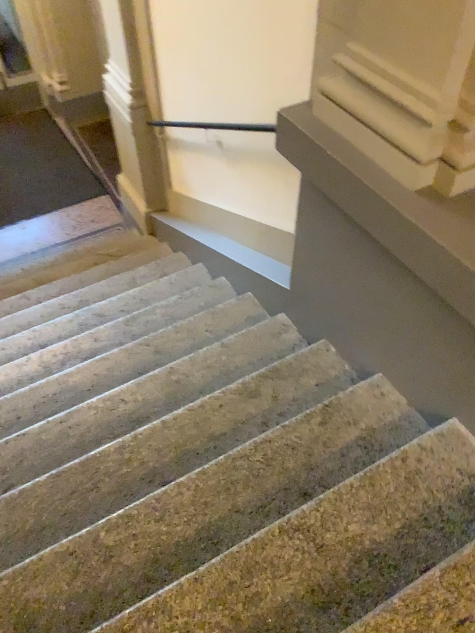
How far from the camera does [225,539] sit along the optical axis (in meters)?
1.62

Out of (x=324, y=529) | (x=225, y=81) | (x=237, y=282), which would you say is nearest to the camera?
(x=324, y=529)

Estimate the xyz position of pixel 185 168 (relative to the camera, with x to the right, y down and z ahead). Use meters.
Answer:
(-0.35, -0.97, 3.59)

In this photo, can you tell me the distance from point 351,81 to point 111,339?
1.86m

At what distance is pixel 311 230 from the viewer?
211cm

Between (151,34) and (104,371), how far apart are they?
2205mm

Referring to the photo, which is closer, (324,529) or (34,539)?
(324,529)

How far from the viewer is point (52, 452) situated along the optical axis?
2143mm

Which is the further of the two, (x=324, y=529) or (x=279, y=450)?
(x=279, y=450)

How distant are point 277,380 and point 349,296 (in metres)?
0.47

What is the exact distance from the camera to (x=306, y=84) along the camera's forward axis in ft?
6.72

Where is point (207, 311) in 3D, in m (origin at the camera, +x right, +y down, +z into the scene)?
(-0.16, 0.01, 2.98)

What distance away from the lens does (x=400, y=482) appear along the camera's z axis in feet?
5.23

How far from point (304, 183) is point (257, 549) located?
1.30 metres

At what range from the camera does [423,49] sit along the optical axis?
54.3 inches

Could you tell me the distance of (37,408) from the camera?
2459mm

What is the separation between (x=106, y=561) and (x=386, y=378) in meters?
1.18

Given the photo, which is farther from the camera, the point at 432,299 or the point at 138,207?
the point at 138,207

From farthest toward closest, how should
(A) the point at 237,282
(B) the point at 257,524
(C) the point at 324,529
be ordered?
(A) the point at 237,282 > (B) the point at 257,524 > (C) the point at 324,529

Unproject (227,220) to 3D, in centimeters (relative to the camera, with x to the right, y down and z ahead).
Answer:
(-5, -56, 325)

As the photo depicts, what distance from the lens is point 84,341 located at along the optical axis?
295 cm

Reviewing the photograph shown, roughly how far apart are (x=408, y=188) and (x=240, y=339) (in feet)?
4.24

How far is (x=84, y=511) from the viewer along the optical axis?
1823 mm
